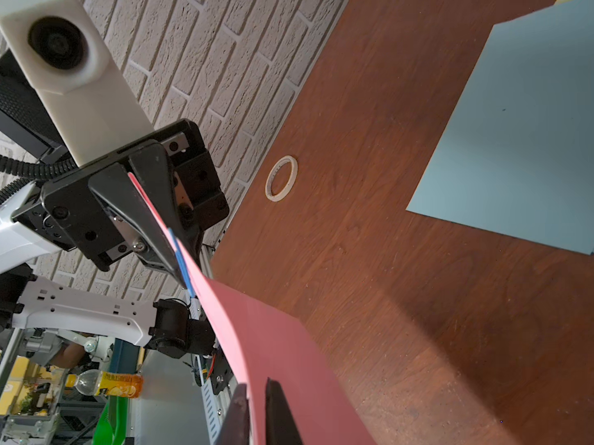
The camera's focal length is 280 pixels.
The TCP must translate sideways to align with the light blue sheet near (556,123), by 10 in to the right.
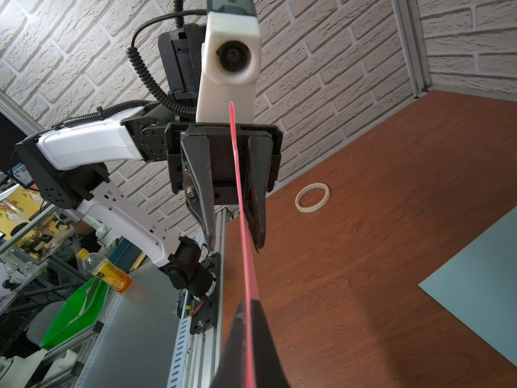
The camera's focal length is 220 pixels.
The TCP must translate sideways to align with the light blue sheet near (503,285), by 12 in to the right.
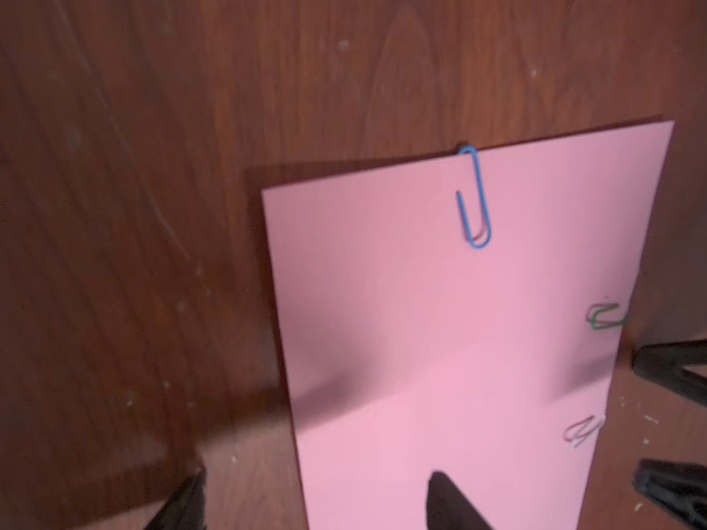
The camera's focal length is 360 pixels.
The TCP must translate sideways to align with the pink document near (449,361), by 2 in to the right.
